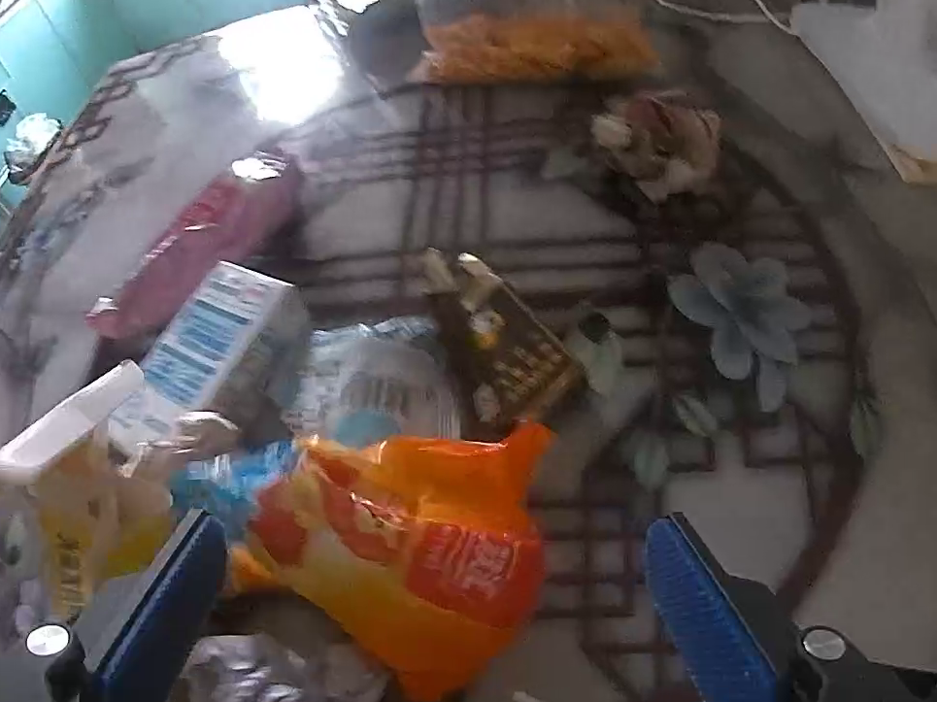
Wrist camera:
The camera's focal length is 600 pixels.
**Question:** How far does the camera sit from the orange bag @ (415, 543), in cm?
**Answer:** 18.7

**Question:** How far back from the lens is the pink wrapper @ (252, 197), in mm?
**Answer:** 316

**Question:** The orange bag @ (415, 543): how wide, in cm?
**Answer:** 8.6

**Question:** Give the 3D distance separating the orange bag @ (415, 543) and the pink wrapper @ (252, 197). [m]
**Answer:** 0.221

